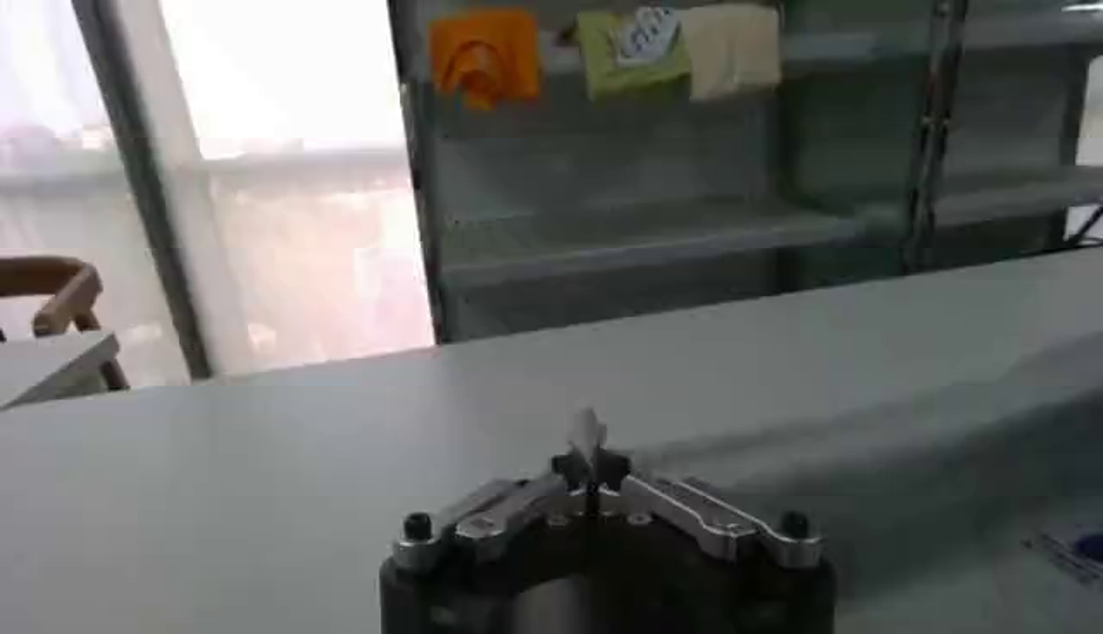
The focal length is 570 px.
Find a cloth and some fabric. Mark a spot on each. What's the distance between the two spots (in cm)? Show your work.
Cloth: at (485, 57), depth ≈ 94.3 cm
Fabric: at (614, 78), depth ≈ 100.0 cm
Offset across the image ≈ 22.1 cm
Depth offset = 100.0 − 94.3 = 5.7 cm
Distance = √(offset across the image² + depth offset²) = √(22.1² + 5.7²) = 22.8 cm
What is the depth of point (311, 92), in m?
1.455
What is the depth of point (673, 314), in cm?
58.0
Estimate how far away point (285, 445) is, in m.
0.388
